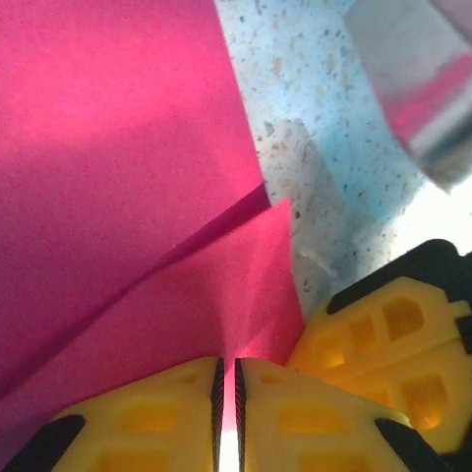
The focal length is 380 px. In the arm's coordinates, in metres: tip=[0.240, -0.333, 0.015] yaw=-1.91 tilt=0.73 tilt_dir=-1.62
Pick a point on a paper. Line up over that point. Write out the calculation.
Paper: at (58, 177)
Where the gripper would land: (219, 369)
Offset right in the image: about -0.033 m
Offset up in the image: about 0.051 m
Image right, in the arm's axes = (cos(yaw), sin(yaw)) = (cos(-1.91), sin(-1.91)) = (-0.333, -0.943)
Image up, in the arm's axes = (-sin(yaw), cos(yaw)) = (0.943, -0.333)
Move = offset right * image right + offset up * image up = -0.033 * (-0.333, -0.943) + 0.051 * (0.943, -0.333) = (0.059, 0.014) m
New position = tip + move = (0.240, -0.333) + (0.059, 0.014) = (0.299, -0.319) m
Length of the move = sqrt(0.059^2 + 0.014^2) = 0.061 m
Already lined up (within 0.02 m)? 0.061 >= 0.02, so no
